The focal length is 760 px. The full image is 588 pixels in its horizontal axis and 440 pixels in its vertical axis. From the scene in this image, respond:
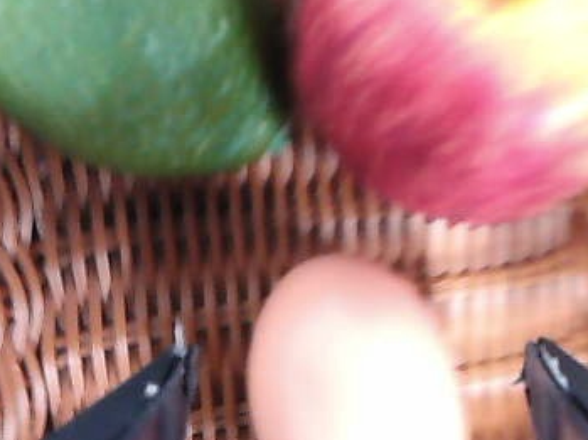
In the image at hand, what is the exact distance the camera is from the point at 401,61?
11.4cm

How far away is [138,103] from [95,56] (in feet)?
0.04

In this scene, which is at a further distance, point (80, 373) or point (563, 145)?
point (80, 373)

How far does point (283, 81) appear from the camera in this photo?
0.15 metres

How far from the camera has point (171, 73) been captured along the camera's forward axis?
136mm

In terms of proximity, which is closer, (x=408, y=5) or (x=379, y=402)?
(x=408, y=5)

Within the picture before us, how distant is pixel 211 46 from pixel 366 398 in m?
0.07

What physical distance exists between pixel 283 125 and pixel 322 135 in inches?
0.52

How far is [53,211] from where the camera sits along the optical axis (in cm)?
18.3

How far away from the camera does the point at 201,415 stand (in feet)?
0.61

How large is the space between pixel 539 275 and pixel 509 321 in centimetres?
1.3

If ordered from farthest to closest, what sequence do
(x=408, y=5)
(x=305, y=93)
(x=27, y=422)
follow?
(x=27, y=422) → (x=305, y=93) → (x=408, y=5)

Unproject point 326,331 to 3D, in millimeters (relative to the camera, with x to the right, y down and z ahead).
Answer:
(6, 21, 146)

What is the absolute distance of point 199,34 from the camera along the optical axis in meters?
0.14

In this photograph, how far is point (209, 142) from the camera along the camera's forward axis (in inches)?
5.81

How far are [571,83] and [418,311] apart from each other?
6.0 cm

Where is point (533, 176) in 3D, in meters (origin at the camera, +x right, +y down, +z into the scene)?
(0.039, -0.007, 0.121)

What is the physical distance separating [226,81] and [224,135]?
1.1 cm

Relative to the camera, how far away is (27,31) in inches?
5.11

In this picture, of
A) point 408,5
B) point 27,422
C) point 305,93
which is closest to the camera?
point 408,5

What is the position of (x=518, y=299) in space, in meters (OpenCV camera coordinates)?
(0.055, 0.020, 0.184)

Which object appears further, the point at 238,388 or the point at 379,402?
the point at 238,388

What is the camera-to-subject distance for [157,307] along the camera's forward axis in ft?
0.61
